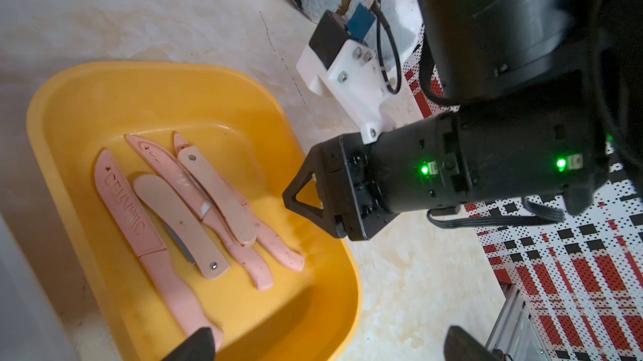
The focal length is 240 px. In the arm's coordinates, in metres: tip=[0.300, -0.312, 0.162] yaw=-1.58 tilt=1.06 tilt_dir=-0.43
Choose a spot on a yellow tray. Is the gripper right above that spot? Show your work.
Yellow tray: at (167, 70)
Going straight down, the gripper lands at: (226, 334)
Offset right in the image ~ -0.090 m
Offset up in the image ~ 0.170 m
Image right, in the arm's axes = (cos(yaw), sin(yaw)) = (cos(-1.58), sin(-1.58)) = (-0.009, -1.000)
Image up, in the arm's axes = (-sin(yaw), cos(yaw)) = (1.000, -0.009)
Move = offset right * image right + offset up * image up = -0.090 * (-0.009, -1.000) + 0.170 * (1.000, -0.009) = (0.171, 0.088) m
Goal = tip + move = (0.300, -0.312) + (0.171, 0.088) = (0.471, -0.224) m
Distance to move = sqrt(0.171**2 + 0.088**2) = 0.192 m
Lined up (within 0.02 m)? 0.192 >= 0.02, so no
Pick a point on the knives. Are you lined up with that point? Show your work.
Knives: at (189, 215)
Going straight down, the gripper lands at: (226, 334)
Offset right in the image ~ -0.048 m
Offset up in the image ~ 0.088 m
Image right, in the arm's axes = (cos(yaw), sin(yaw)) = (cos(-1.58), sin(-1.58)) = (-0.009, -1.000)
Image up, in the arm's axes = (-sin(yaw), cos(yaw)) = (1.000, -0.009)
Move = offset right * image right + offset up * image up = -0.048 * (-0.009, -1.000) + 0.088 * (1.000, -0.009) = (0.088, 0.047) m
Goal = tip + move = (0.300, -0.312) + (0.088, 0.047) = (0.388, -0.265) m
Distance to move = sqrt(0.088**2 + 0.047**2) = 0.100 m
Lined up (within 0.02 m)? 0.100 >= 0.02, so no
